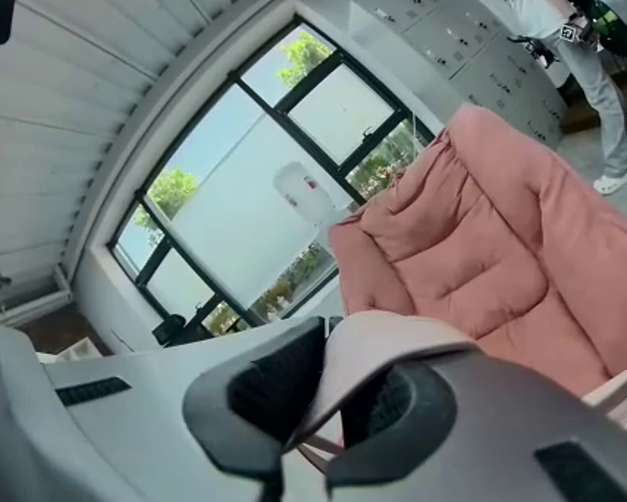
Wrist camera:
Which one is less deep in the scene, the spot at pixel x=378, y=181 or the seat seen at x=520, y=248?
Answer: seat seen at x=520, y=248
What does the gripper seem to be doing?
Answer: Gripping a pale strip of material
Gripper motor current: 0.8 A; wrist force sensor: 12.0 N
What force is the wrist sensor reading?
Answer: The wrist force sensor reads 12.0 N.
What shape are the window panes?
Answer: The window panes are rectangular.
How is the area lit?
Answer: Bright daylight from the windows
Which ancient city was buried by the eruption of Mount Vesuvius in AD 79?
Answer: Pompeii was buried by the eruption of Mount Vesuvius in AD 79.
